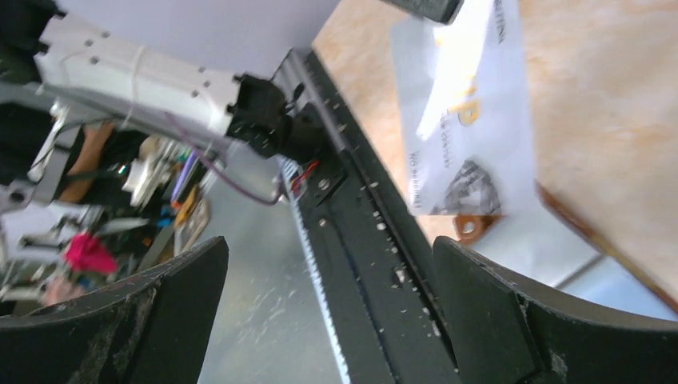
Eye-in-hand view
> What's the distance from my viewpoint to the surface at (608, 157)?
about 245 millimeters
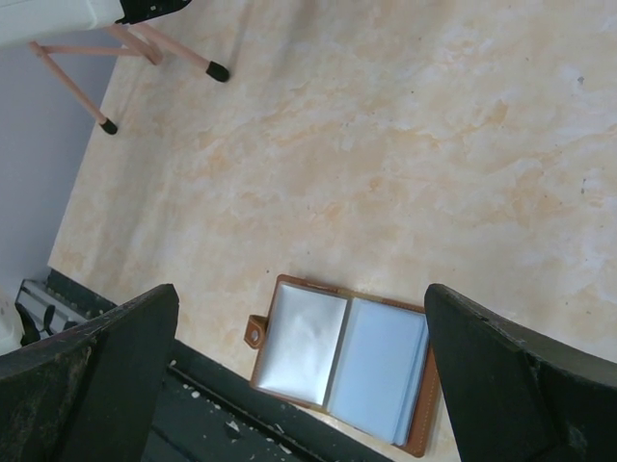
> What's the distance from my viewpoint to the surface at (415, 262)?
about 333 millimeters
